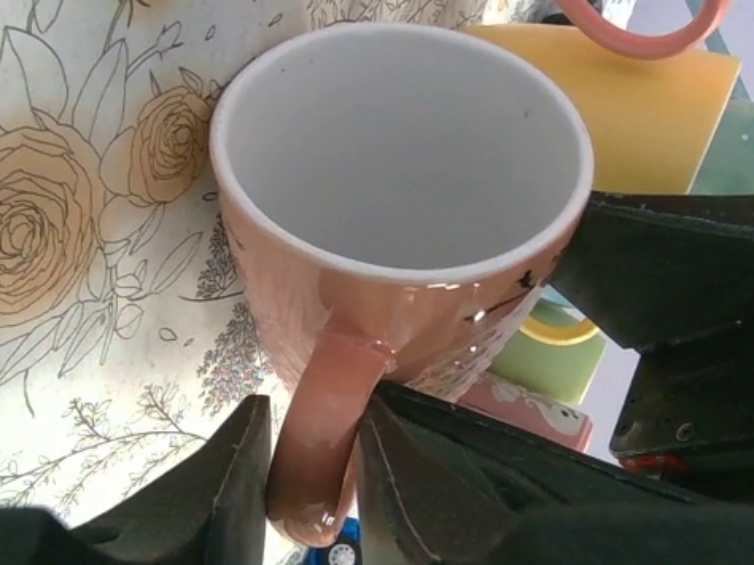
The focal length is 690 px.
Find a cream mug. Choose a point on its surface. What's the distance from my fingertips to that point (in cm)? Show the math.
Where the fingertips would meet: at (316, 401), depth ~ 14.9 cm
Cream mug: at (404, 159), depth ~ 18.3 cm
Ahead = object depth - fingertip depth = 18.3 - 14.9 = 3.4 cm
Right of the fingertips ~ 2.3 cm
Down from the fingertips ~ -6.0 cm
Straight-line distance = sqrt(ahead**2 + right**2 + down**2) = sqrt(3.4**2 + 2.3**2 + (-6.0)**2) = 7.3 cm
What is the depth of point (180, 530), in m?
0.07
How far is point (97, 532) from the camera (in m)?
0.08
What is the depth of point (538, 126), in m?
0.16
